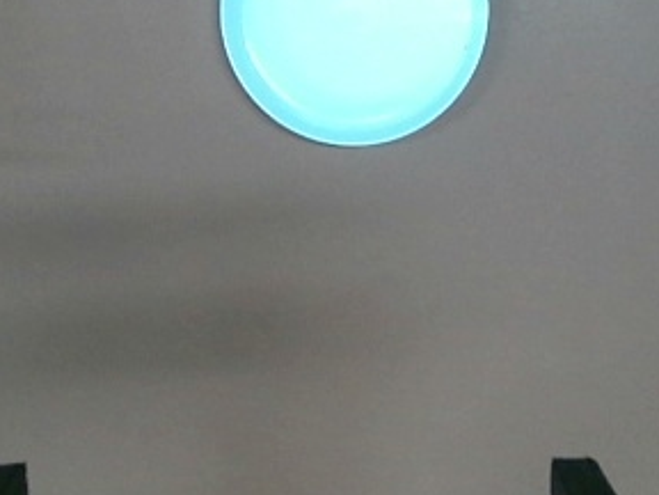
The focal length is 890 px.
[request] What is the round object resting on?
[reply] A plain greyish surface
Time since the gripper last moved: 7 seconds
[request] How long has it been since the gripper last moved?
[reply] It has been 7 seconds since the gripper last moved.
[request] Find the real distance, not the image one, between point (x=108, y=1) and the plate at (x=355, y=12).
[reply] Approximately 17.6cm
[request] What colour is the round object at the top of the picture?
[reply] It is a light turquoise blue.
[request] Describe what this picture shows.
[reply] A light blue round plate, cut off by the top edge, sits on a plain greyish surface, with two dark gripper tips at the bottom corners.
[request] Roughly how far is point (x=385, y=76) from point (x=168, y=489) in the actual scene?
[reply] Approximately 35.6cm
